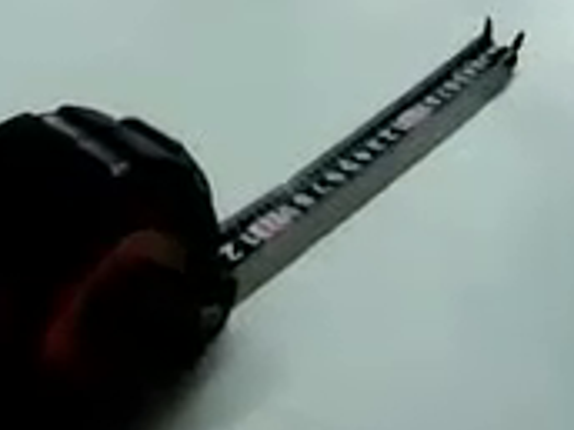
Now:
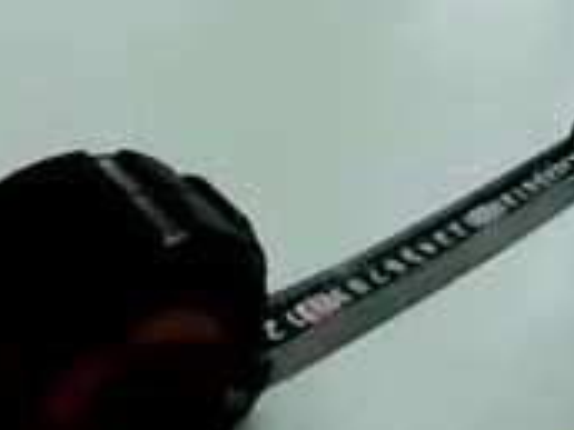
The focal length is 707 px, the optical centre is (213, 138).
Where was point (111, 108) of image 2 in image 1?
[46, 86]
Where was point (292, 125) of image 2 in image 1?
[216, 70]
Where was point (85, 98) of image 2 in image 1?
[20, 81]
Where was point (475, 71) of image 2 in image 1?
out of view
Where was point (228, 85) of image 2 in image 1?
[151, 44]
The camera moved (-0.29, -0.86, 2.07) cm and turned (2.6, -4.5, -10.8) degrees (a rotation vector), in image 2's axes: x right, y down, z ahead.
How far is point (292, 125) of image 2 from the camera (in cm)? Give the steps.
Same point in image 1: (216, 70)
Lens distortion: small
Without the rotation = (216, 70) rotated by (-2.6, 4.5, 10.8) degrees = (281, 109)
Shift in y = 109 - 125 = -16 px
Pixels from centre = 109 - 138 = -29 px
Depth = (focal length * move down - pixels from centre * move ahead) / shift = (707 * (-0.86) - (-29) * 2.07) / (-16) = (-608.02 - (-60.03)) / (-16) = -547.99 / (-16) = 34.2 cm
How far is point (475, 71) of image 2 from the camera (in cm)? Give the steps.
Same point in image 1: out of view, so can't triangulate
Depth by eye ~ 43.6 cm
